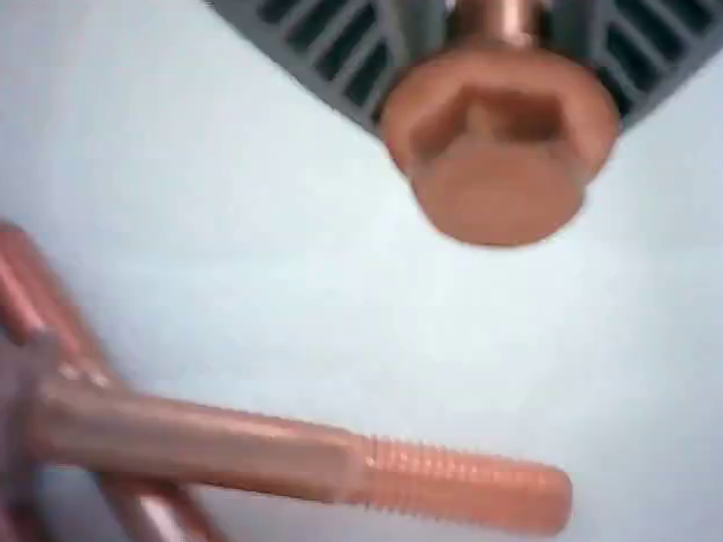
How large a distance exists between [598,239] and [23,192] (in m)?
0.181

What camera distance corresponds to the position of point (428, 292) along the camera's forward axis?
0.587 feet

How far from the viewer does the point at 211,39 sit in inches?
5.53

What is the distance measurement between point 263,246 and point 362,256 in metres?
0.032

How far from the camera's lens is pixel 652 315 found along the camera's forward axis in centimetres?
18.4

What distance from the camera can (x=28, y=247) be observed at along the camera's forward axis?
16.3 centimetres

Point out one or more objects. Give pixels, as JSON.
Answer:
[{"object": "copper-coloured flanged hex bolt", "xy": [499, 154]}]

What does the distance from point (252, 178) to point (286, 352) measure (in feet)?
0.213

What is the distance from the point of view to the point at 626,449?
211mm

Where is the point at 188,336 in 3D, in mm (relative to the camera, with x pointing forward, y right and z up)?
(185, -61, -23)

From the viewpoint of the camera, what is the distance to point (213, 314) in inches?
7.12

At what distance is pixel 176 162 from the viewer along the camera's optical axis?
156mm

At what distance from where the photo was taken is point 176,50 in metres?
0.141

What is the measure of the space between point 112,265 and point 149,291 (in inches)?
0.57

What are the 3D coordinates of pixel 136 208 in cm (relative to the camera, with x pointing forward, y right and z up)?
(16.2, -7.0, 1.9)
